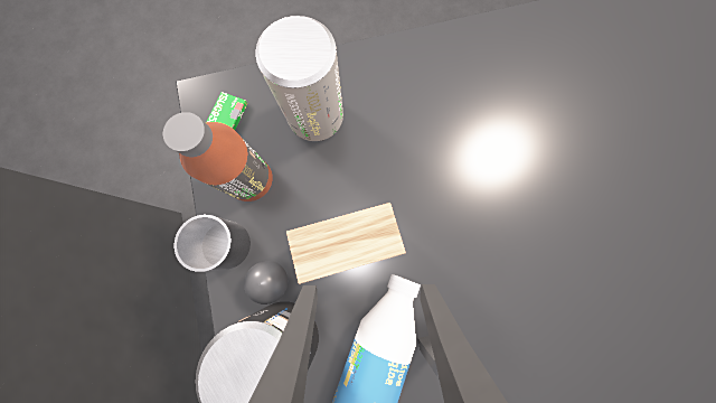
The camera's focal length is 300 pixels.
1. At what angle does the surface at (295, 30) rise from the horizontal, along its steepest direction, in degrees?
0 deg
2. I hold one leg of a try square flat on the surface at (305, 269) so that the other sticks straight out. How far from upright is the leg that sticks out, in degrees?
0 deg
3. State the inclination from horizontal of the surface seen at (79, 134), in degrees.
0 deg
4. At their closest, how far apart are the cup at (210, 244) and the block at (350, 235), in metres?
0.06 m
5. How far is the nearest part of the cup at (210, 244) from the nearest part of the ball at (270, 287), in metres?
0.02 m
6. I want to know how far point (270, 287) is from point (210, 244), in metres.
0.09 m
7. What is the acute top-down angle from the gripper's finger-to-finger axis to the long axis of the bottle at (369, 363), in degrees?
69 deg
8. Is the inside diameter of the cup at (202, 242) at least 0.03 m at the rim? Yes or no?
yes
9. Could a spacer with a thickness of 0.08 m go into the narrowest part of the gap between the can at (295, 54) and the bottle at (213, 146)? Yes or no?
no
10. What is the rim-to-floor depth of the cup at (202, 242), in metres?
0.05 m
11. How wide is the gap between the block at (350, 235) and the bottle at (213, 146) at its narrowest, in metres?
0.07 m
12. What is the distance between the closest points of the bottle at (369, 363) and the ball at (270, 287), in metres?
0.08 m
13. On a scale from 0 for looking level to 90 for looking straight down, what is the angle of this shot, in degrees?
79 deg
